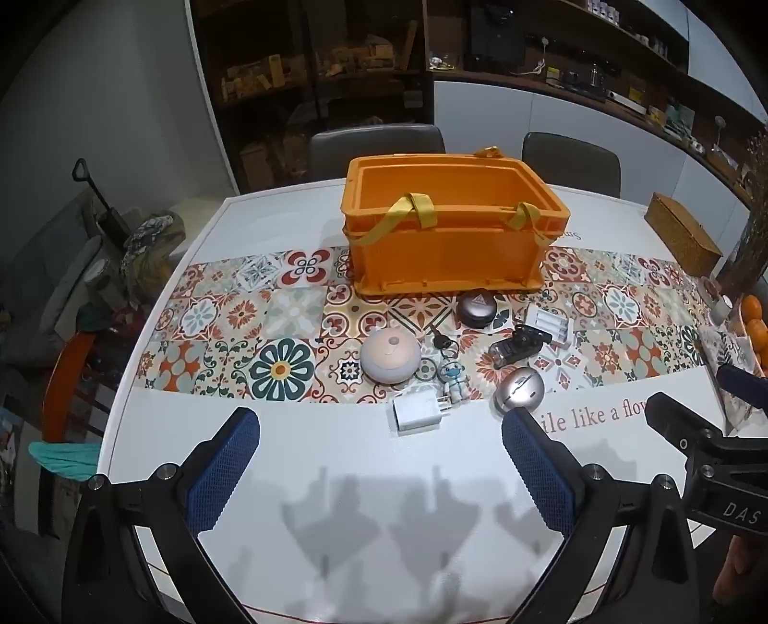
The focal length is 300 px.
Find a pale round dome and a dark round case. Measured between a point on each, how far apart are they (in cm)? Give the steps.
Pale round dome: pixel (391, 358), depth: about 33.1 cm
Dark round case: pixel (476, 309), depth: about 37.3 cm
Offset across the image: about 12.7 cm
Depth offset = 37.3 - 33.1 = 4.2 cm
Total distance = sqrt(offset across the image^2 + depth offset^2) = sqrt(12.7^2 + 4.2^2) = 13.4 cm
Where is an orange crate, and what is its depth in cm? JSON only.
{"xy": [451, 250], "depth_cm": 36.6}
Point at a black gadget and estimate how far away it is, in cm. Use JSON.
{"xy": [519, 346], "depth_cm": 33.5}
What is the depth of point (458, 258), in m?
0.380
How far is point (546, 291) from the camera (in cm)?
41.8
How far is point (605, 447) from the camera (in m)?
0.263
